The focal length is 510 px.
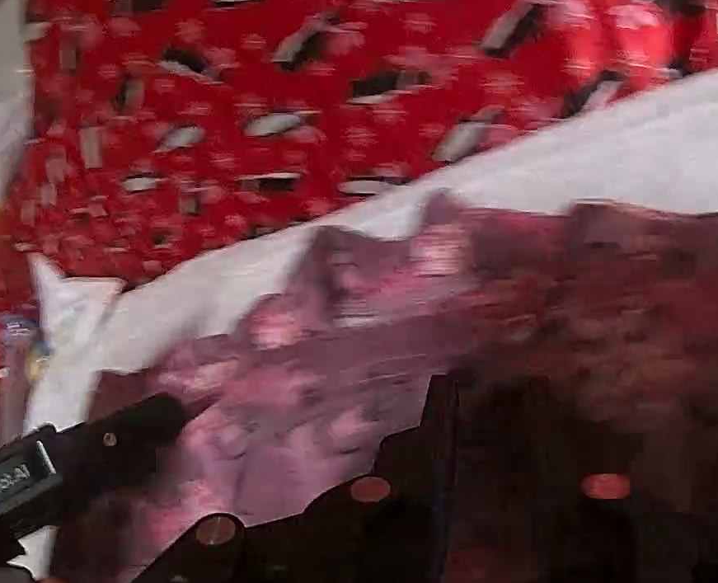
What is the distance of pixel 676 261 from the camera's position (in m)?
0.11

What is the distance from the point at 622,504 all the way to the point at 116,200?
45.5 cm

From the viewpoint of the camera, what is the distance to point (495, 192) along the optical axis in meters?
0.22

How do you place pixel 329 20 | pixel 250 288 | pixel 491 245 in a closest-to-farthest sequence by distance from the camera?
pixel 491 245
pixel 329 20
pixel 250 288

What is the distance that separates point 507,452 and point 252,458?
0.09 metres

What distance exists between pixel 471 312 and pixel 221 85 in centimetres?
24.3

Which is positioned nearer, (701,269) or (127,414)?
(701,269)

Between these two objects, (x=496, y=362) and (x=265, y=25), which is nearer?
(x=496, y=362)

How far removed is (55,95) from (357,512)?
408 mm

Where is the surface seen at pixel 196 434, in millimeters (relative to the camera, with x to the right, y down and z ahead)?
(-63, 53, 181)

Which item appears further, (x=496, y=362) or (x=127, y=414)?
(x=127, y=414)

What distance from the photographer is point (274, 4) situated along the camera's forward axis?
246 millimetres

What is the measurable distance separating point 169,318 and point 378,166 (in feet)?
0.67

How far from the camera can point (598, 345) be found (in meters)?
0.11

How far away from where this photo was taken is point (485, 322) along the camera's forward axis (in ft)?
0.43

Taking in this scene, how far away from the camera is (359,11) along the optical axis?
9.43 inches

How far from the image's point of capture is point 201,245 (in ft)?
1.45

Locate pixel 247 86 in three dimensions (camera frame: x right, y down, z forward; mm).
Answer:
(-75, -124, 297)

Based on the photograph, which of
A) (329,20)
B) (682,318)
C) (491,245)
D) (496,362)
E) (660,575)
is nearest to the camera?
(660,575)

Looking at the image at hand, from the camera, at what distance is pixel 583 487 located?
82 millimetres

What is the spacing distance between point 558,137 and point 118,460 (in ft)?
0.77

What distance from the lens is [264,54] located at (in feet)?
0.90

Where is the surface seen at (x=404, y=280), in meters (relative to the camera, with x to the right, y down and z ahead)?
(0.017, -0.004, 0.190)
